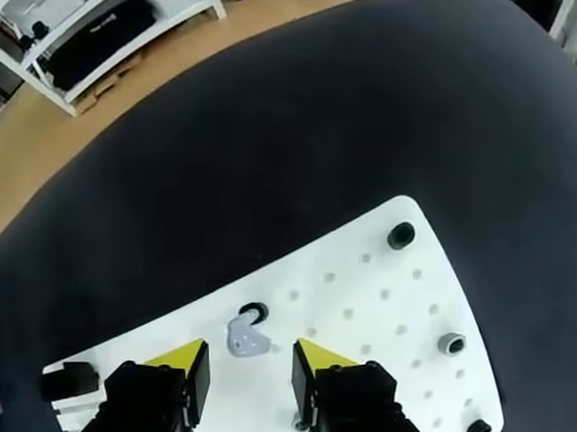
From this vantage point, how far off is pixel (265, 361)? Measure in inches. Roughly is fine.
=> It's about 5 in away.
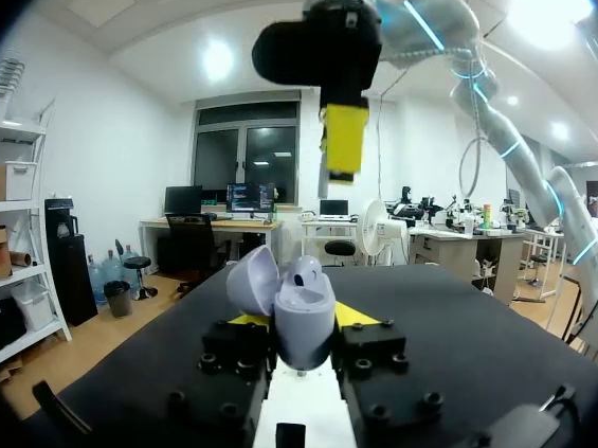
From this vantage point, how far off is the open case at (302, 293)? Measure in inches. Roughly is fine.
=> It's about 4 in away.
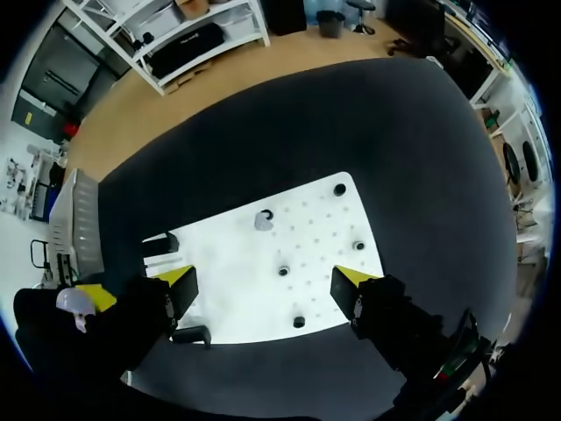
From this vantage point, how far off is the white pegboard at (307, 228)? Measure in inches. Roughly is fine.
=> It's about 7 in away.
